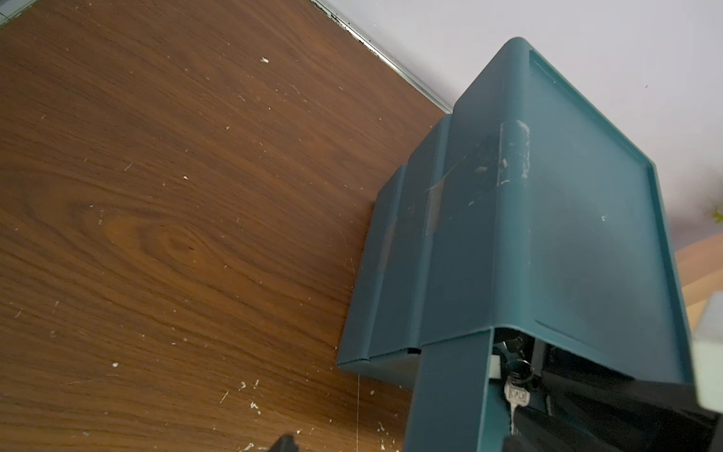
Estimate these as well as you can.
Input: From this vantage point, how far off is the surface at x=431, y=89 in cm? Answer in JSON.
Output: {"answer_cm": 55}
Input: What is the distance between the camera and the surface at x=25, y=325 in cm? Answer in JSON.
Output: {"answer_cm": 25}
Input: What's the depth to the surface at x=623, y=243 in cm? Answer in JSON.
Output: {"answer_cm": 21}
Input: Is the surface at x=105, y=184 out past 20 centimetres from the camera? Answer in JSON.
Output: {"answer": true}
Input: the depth at the surface at x=292, y=373 in cm? Answer in JSON.
Output: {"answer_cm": 30}
